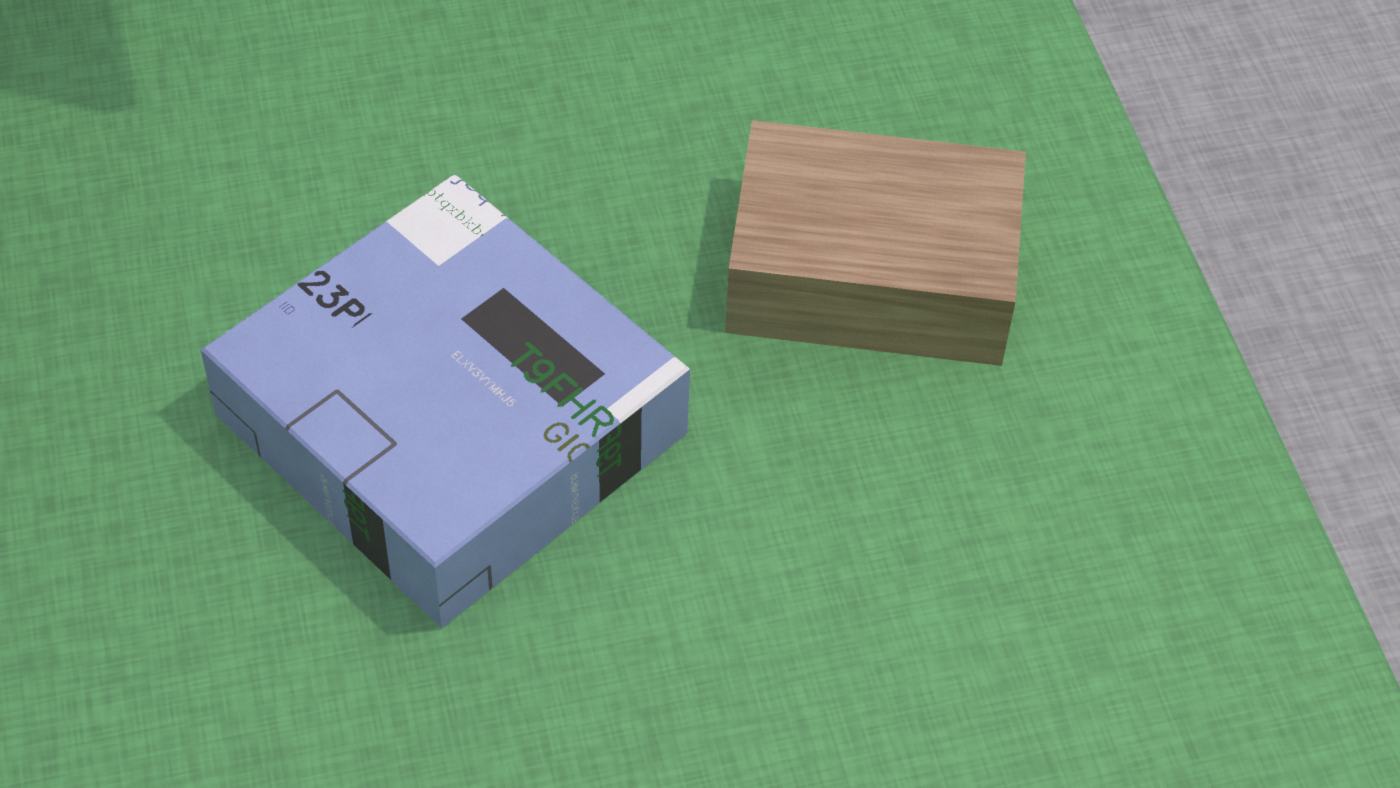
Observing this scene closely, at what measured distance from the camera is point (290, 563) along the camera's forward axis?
593 millimetres

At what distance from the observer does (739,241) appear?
2.038 ft

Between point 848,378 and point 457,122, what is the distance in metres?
0.14

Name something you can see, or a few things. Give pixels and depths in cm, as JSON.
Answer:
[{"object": "block", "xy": [876, 243], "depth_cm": 62.2}]

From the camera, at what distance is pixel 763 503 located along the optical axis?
60.7 cm

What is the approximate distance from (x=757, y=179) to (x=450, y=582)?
0.14 meters

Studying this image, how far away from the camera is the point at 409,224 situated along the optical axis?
619 millimetres

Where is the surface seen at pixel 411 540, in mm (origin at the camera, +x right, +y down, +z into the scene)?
(-66, 34, 564)

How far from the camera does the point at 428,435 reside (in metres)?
0.58

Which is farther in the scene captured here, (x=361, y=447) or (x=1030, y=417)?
(x=1030, y=417)

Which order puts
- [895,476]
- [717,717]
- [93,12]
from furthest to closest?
[93,12]
[895,476]
[717,717]

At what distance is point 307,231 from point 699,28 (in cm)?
13.0

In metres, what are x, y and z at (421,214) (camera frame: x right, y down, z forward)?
(-0.071, -0.045, 0.621)

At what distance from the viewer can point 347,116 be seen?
2.225 feet

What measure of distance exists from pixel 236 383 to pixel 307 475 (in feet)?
0.09

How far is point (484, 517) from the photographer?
22.37 inches

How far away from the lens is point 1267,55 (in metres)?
1.75

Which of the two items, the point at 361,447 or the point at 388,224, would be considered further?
the point at 388,224
